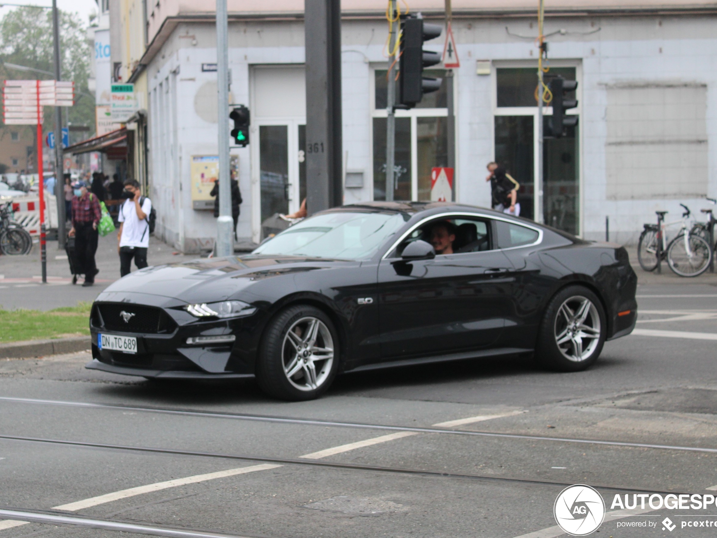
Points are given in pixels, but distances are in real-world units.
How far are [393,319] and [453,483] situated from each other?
2.78 meters

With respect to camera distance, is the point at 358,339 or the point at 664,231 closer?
the point at 358,339

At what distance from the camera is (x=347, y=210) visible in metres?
8.96

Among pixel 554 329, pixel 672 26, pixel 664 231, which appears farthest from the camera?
pixel 672 26

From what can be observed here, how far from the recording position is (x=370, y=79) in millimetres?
24288

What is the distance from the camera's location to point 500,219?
899 cm

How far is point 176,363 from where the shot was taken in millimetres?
7287

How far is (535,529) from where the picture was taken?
453 cm

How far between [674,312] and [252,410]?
7.60m

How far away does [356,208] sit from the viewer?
899 cm

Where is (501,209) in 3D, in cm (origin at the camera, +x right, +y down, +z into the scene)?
(300, -124, 2231)

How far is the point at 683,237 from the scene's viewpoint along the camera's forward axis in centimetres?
1879

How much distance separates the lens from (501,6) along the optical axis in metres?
24.3

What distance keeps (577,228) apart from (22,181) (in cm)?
5891

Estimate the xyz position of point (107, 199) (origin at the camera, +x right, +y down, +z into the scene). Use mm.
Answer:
(-10129, -2812, 42546)

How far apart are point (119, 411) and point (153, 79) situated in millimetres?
25770

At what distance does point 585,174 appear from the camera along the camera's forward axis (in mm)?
24594

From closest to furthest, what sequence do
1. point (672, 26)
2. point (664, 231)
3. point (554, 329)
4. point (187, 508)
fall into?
point (187, 508), point (554, 329), point (664, 231), point (672, 26)

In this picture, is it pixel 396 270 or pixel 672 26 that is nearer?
pixel 396 270

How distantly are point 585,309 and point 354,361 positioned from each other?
7.79 ft

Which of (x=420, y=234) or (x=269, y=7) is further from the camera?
(x=269, y=7)

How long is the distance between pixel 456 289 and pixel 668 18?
59.6 ft

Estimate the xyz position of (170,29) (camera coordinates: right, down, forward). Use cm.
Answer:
(-452, -576, 2542)
